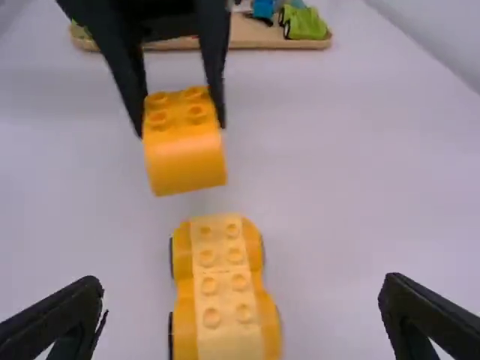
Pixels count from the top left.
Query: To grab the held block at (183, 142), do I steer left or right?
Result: left
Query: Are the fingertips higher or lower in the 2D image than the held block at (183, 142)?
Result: lower
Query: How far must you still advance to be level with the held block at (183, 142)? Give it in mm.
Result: 44
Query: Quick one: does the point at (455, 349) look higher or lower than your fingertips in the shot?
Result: lower
